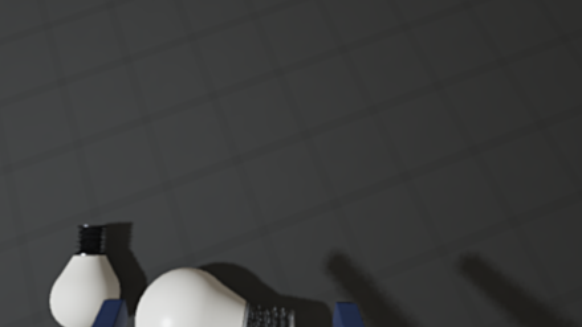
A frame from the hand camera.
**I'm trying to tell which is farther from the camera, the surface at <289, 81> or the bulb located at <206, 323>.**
The surface at <289, 81>.

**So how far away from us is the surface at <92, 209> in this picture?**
0.234 m.

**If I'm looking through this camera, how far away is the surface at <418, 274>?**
0.243 m.

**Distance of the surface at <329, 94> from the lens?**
0.263 m.

